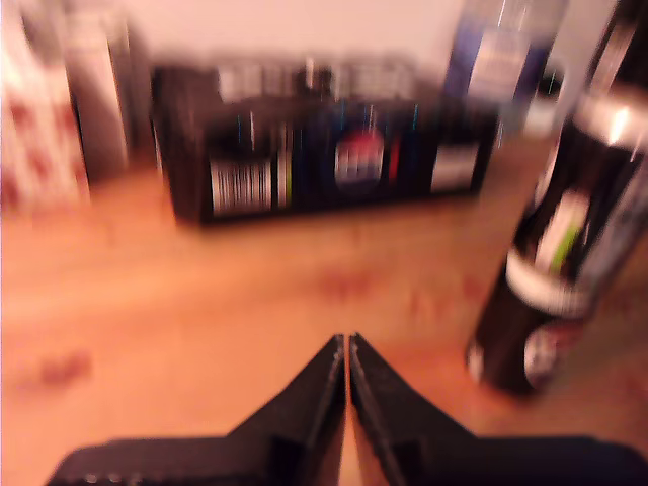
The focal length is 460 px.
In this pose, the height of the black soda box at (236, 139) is 11.9 centimetres.
